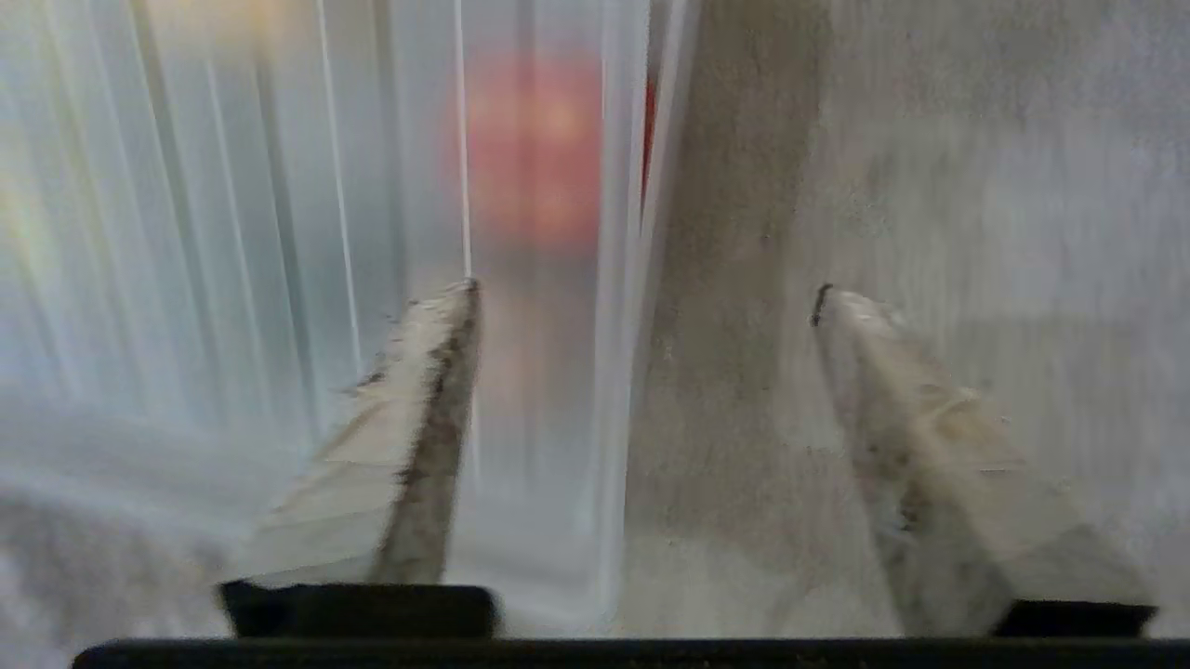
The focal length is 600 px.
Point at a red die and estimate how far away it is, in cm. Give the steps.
Location: (535, 140)
Opposite edges: (530, 246), (534, 58)
Span in the image = sqrt((534 - 530)^2 + (246 - 58)^2) = 188 px
Real span: about 6.4 cm
Distance from the camera = focal length * real span / span in the image = 600 * 6.4 / 188 = 20.4 cm
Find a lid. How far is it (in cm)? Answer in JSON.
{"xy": [280, 231], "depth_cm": 25.3}
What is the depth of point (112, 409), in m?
0.332
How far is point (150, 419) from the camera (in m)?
0.326
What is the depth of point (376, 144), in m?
0.228
